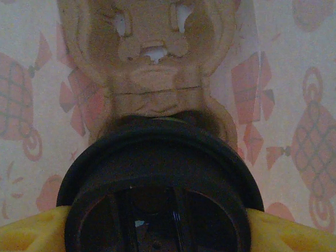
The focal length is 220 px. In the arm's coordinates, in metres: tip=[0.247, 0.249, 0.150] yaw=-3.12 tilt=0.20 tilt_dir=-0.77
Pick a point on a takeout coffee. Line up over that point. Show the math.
Takeout coffee: pixel (156, 200)
Where the gripper would land: (159, 219)
Offset right in the picture ≈ -0.001 m
Offset up in the picture ≈ 0.011 m
Picture right, in the arm's axes = (cos(yaw), sin(yaw)) = (cos(-3.12), sin(-3.12)) = (-1.000, -0.022)
Picture up, in the arm's axes = (-sin(yaw), cos(yaw)) = (0.022, -1.000)
Move = offset right × picture right + offset up × picture up = -0.001 × (-1.000, -0.022) + 0.011 × (0.022, -1.000) = (0.001, -0.011) m
Target = tip + move = (0.247, 0.249) + (0.001, -0.011) = (0.248, 0.238) m
Length of the move = √(0.001² + (-0.011)²) = 0.011 m
Lined up to begin with (within 0.02 m)? 0.011 < 0.02, so yes
